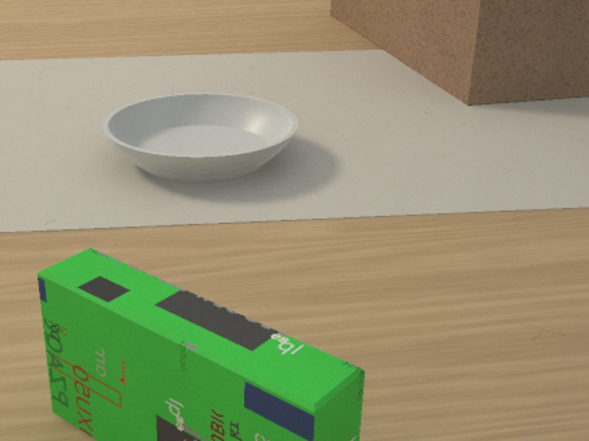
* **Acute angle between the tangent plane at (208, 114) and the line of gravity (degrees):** 42 deg
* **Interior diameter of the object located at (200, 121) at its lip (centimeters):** 7.5 cm
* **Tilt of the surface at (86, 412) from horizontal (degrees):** 90 deg
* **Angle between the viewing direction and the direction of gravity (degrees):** 64 deg
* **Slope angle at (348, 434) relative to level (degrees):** 90 deg
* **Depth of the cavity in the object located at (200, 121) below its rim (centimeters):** 1.1 cm
